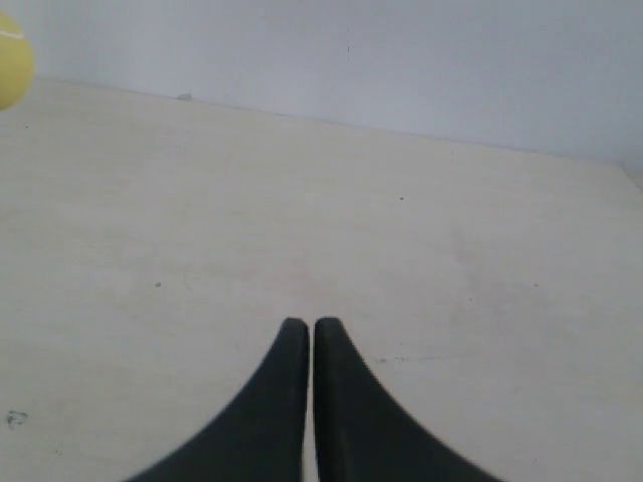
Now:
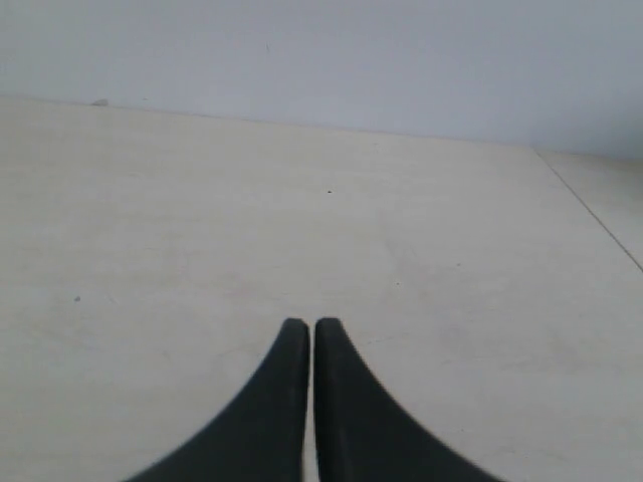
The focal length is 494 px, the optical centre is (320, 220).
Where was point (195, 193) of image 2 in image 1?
[268, 191]
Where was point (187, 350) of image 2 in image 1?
[255, 345]
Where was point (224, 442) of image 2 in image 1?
on the gripper
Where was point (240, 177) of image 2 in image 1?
[312, 177]
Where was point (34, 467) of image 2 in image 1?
[110, 443]
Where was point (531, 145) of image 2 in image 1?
[619, 162]
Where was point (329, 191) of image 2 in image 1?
[399, 197]
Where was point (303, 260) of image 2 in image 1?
[371, 266]
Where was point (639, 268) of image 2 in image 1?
out of view
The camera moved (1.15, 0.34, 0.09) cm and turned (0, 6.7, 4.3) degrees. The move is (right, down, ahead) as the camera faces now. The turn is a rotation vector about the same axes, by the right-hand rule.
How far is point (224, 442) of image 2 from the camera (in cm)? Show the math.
Match in image 1: it moves with the camera, so can't triangulate
Estimated depth ≈ 6.7 cm
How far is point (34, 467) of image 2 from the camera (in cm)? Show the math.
Match in image 1: (110, 443)
Lens distortion: small
With the camera's turn undone = (110, 443) rotated by (0, -6.7, -4.3) degrees = (57, 474)
Parallax in x = 57 - 34 = 23 px
Pixels from centre = 57 - 320 = -263 px
Depth = (focal length × move right - pixels from centre × move ahead) / parallax = (494 × 1.15 - (-263) × 0.09) / 23 = (568.1 - (-23.67)) / 23 = 591.77 / 23 = 25.7 cm
